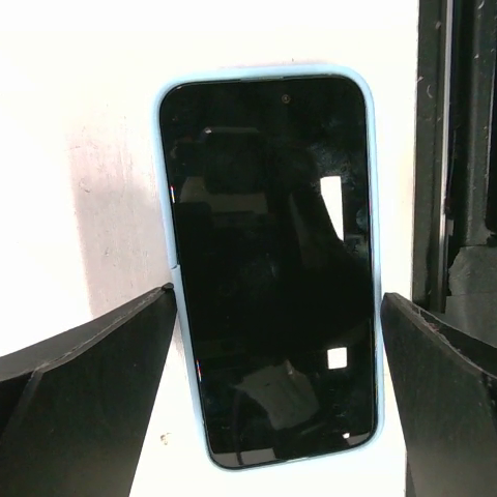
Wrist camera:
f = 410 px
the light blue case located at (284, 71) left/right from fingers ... right 2 mm
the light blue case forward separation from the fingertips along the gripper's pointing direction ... 55 mm
